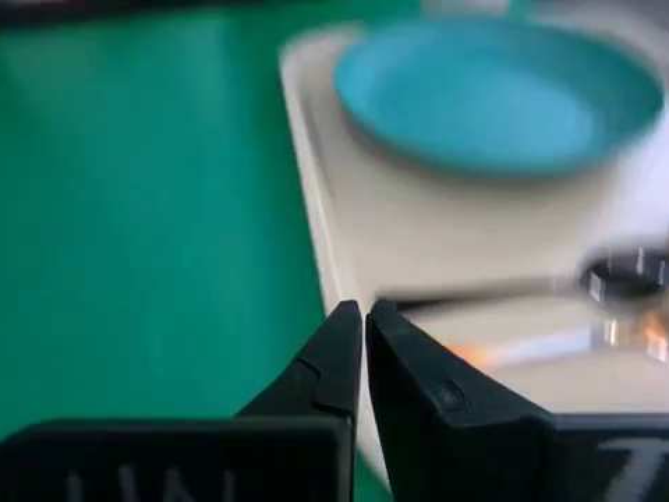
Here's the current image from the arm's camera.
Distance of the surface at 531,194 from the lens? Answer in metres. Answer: About 0.289 m from the camera.
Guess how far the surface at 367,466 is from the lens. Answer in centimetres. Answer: Approximately 19.2 cm.
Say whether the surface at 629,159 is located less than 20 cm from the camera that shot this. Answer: no
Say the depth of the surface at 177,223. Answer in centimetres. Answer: Depth: 29.6 cm.
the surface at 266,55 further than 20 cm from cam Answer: yes
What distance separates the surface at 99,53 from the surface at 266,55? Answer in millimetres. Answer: Roughly 179 mm.
